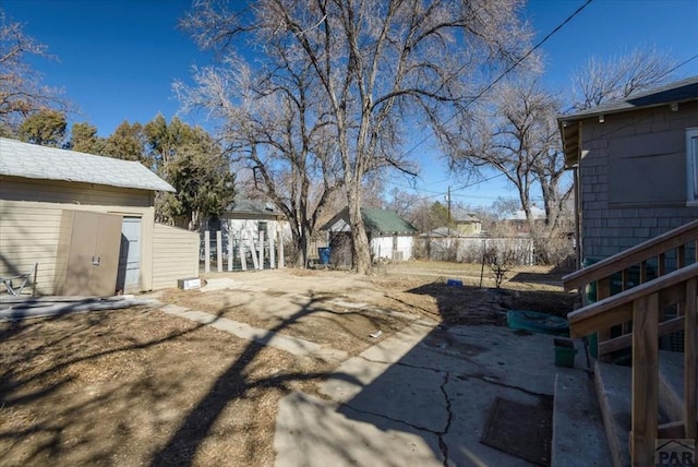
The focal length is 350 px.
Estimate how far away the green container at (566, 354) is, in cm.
401.2
